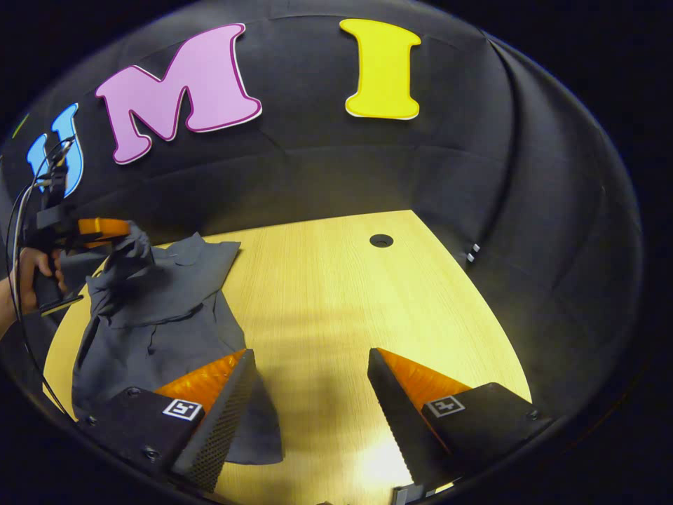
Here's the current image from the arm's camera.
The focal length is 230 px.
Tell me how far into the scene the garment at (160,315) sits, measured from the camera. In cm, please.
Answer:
32.2
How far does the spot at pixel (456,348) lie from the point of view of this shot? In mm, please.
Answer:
280
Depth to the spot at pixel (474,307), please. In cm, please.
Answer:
34.0
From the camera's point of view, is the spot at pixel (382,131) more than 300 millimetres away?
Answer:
Yep
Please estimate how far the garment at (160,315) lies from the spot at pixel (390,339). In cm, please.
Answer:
41.9
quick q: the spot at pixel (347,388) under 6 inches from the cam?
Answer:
Nope
